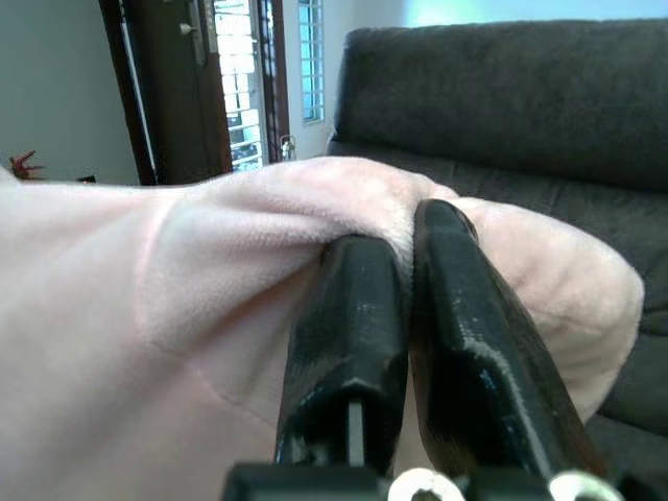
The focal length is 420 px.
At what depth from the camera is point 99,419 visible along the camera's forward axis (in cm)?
9.4

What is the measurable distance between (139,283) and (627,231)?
27.07 inches

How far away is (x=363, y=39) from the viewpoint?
2.651 ft

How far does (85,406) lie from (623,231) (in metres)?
0.694

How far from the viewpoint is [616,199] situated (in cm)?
61.1

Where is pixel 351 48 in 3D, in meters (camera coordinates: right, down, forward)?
(0.032, -0.371, 0.818)

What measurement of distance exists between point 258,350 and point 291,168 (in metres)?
0.039

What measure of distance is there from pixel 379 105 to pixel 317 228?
2.440ft

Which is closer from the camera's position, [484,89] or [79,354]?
[79,354]

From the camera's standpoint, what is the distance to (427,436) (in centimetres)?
6.8

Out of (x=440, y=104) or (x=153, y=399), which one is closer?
(x=153, y=399)

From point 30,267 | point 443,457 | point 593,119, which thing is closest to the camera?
point 443,457

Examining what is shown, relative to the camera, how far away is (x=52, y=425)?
9.5cm

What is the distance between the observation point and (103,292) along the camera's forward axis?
95 mm

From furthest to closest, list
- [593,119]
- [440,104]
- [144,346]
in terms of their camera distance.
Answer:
1. [440,104]
2. [593,119]
3. [144,346]

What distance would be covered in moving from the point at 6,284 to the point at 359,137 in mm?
760

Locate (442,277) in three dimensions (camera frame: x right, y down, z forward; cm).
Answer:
(1.6, 0.6, 6.4)

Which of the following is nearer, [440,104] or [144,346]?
[144,346]

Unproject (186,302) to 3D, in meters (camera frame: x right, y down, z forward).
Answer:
(-0.030, 0.013, 0.084)

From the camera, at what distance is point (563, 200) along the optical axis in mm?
639

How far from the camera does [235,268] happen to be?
0.269 feet

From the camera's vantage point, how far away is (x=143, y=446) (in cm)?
9.5
